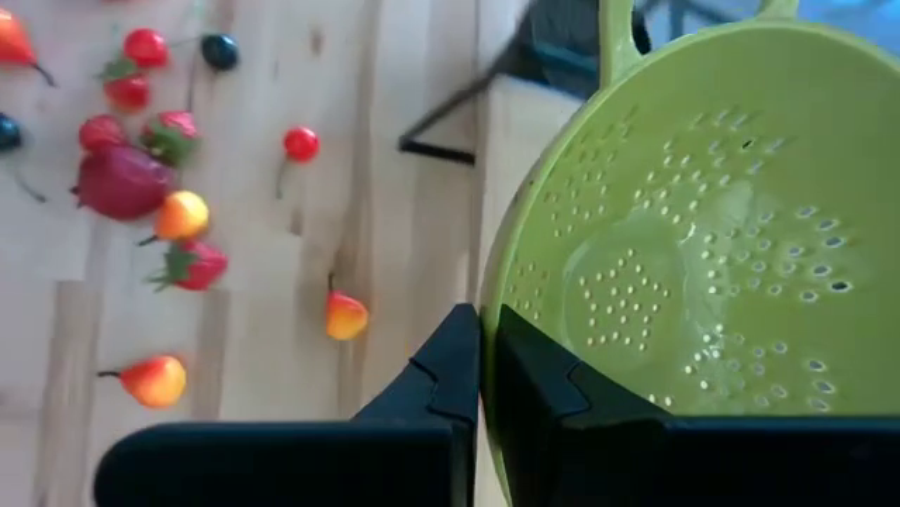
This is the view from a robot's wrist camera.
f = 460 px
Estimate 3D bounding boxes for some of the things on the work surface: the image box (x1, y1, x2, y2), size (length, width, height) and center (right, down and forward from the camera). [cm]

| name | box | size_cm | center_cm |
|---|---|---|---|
| red strawberry | [79, 114, 129, 152] | [2.5, 2.4, 2.2] | [-22.2, -7.5, 28.8] |
| red strawberry | [141, 111, 200, 168] | [3.3, 2.9, 3.1] | [-18.3, -7.4, 30.1] |
| red strawberry | [148, 239, 228, 292] | [4.0, 3.4, 3.1] | [-17.2, 1.1, 30.1] |
| red cherry | [124, 28, 169, 69] | [2.4, 2.3, 1.8] | [-20.2, -13.4, 30.3] |
| red cherry | [284, 127, 319, 162] | [2.3, 2.2, 1.7] | [-11.1, -8.0, 34.2] |

